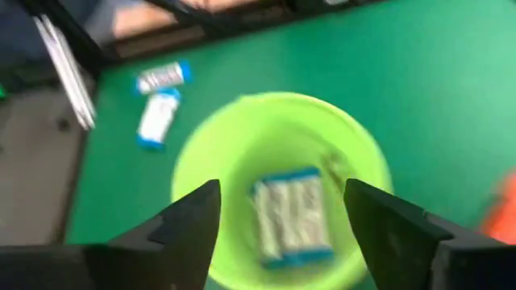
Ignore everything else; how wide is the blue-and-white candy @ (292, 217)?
My estimate is 6.5 cm.
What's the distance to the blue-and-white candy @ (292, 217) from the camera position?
I'd say 25.8 cm.
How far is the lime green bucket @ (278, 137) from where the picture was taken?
Roughly 25.4 cm from the viewpoint.
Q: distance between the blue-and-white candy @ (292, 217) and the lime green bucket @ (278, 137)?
roughly 8.0 cm
